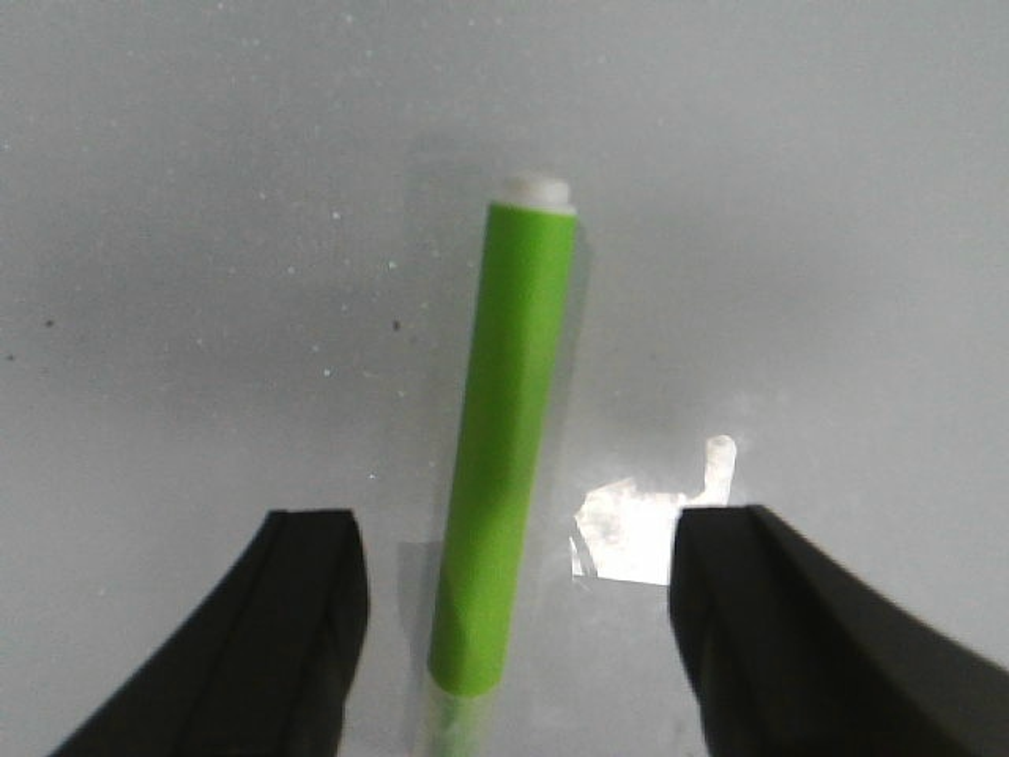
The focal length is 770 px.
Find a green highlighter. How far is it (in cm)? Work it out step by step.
Position in the image: (530, 220)
Edge pixels: (455, 461), (534, 472)
Apparent span = √((534 - 455)² + (472 - 461)²) = 80 px
Physical span ≈ 1.4 cm
Distance = focal length × physical span / apparent span = 770 × 1.4 / 80 = 13.5 cm
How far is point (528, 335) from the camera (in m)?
0.130
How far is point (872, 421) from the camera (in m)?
0.152
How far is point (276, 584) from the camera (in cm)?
9.1
